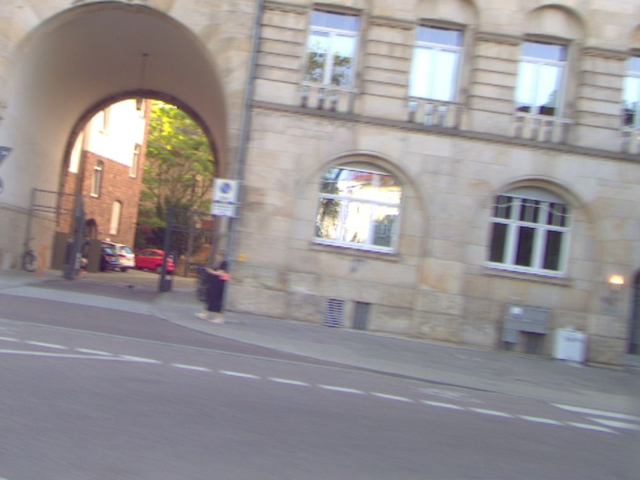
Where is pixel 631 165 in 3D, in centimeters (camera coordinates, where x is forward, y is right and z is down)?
(2060, 823, -192)

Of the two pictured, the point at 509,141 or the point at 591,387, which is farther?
the point at 509,141

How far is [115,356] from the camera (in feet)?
29.3

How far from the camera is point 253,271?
60.7 feet

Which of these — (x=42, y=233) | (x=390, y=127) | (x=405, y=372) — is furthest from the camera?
(x=42, y=233)

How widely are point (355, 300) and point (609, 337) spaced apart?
6900mm

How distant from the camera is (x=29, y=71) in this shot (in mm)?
20439

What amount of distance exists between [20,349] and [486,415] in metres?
6.03

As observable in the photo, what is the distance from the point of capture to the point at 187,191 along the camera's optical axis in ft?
184

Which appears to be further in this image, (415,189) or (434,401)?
(415,189)

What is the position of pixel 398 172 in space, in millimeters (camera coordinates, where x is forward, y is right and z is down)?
(19600, 2069, -1770)

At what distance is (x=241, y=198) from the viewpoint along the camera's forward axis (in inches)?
728

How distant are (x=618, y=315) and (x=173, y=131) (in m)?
37.4

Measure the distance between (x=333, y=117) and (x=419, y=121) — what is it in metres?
2.35

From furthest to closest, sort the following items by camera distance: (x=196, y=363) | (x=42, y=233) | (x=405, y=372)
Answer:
(x=42, y=233) > (x=405, y=372) > (x=196, y=363)

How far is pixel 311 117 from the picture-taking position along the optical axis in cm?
1894

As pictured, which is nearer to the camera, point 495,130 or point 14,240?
point 495,130

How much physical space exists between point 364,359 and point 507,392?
7.95ft

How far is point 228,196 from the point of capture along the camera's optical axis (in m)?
18.3

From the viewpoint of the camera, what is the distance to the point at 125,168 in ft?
151

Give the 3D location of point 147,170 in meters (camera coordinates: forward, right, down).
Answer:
(51.80, -13.19, -5.17)

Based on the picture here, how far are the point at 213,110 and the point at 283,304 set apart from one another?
33.8ft

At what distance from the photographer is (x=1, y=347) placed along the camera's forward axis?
7848mm
